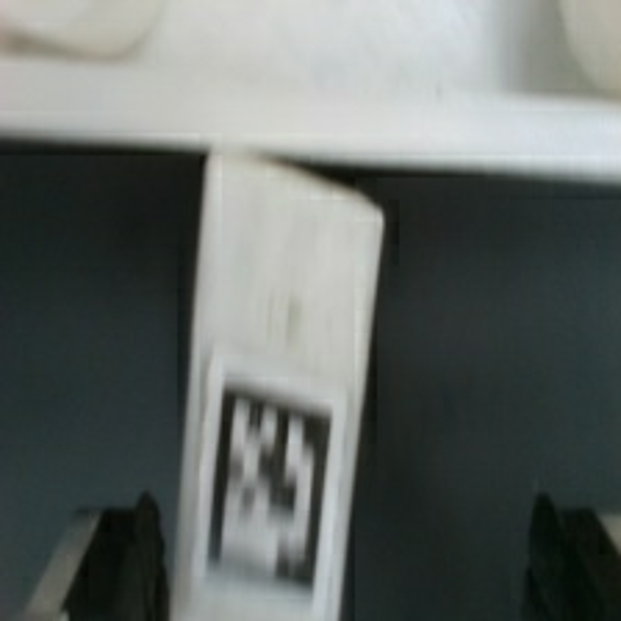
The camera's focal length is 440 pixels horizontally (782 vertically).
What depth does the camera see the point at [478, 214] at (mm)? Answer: Around 111 millimetres.
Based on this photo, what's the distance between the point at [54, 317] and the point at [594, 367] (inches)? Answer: Just about 5.5 inches.
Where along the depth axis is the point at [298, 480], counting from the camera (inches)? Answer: Close to 3.3 inches.
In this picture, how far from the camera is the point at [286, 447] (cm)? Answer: Looks like 8.2 centimetres.
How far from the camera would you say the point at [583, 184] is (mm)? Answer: That's 111 millimetres.
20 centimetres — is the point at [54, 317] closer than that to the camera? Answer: yes
